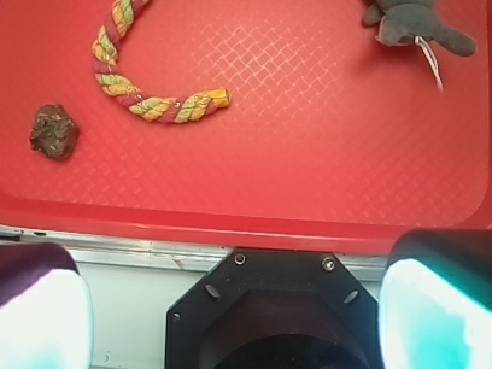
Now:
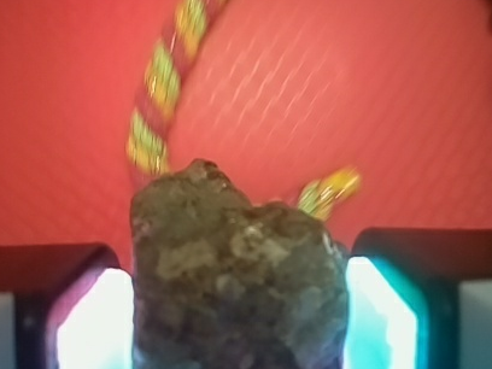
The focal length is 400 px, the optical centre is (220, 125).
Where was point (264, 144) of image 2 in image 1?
[179, 65]
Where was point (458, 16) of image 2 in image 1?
[335, 9]
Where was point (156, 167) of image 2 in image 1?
[106, 60]
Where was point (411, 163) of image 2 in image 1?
[274, 99]
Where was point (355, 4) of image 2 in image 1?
out of view
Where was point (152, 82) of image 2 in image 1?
[117, 10]
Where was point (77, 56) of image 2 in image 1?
out of view
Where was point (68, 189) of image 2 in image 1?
[54, 67]
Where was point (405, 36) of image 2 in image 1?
[292, 16]
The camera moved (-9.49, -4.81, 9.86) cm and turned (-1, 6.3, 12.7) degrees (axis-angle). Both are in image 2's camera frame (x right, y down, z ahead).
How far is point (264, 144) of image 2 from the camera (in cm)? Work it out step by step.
In image 1: (179, 65)
Lens distortion: small
Without the rotation = (179, 65) rotated by (1, -6.3, -12.7) degrees = (121, 72)
Shift in x = 121 - 264 = -143 px
Pixels from centre = 121 - 220 = -99 px
Depth = (focal length * move right - pixels from centre * move ahead) / shift = (400 * (-9.49) - (-99) * 9.86) / (-143) = (-3796 - (-976.14)) / (-143) = -2819.86 / (-143) = 19.7 cm
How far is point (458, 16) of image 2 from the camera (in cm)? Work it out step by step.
In image 1: (335, 9)
Lens distortion: too large to triangulate
Depth ~ 20.6 cm
